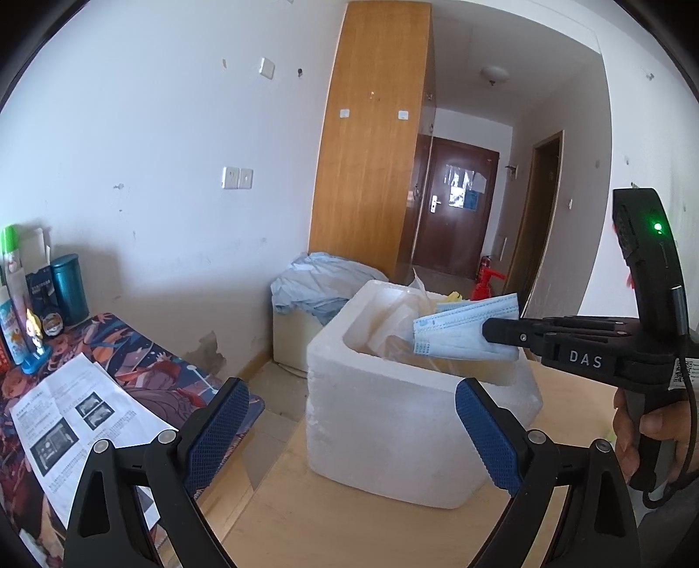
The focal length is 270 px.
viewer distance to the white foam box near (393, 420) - 0.18 meters
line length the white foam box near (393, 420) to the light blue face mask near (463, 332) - 0.09 meters
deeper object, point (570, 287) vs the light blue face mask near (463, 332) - Point (570, 287)
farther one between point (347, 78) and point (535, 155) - Point (535, 155)
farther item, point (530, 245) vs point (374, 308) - Point (530, 245)
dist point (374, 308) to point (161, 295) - 0.77 meters
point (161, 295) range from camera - 0.71 meters
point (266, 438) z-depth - 1.06 meters
